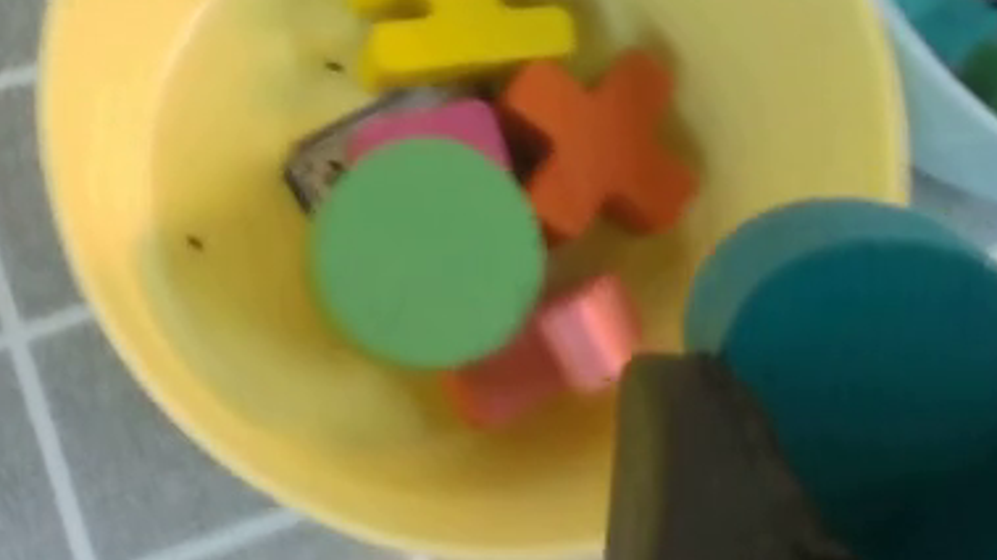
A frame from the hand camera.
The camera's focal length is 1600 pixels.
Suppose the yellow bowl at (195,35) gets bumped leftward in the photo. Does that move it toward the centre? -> no
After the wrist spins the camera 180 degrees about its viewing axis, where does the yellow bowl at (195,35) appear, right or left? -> right
